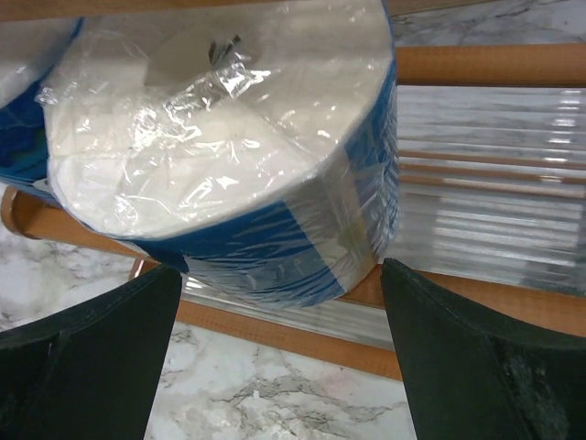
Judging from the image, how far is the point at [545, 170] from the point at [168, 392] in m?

0.400

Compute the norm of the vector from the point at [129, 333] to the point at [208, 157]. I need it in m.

0.057

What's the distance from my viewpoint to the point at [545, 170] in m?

0.310

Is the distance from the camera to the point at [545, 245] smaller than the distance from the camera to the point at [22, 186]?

Nope

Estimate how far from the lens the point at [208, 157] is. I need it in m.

0.086

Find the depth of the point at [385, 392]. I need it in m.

0.293

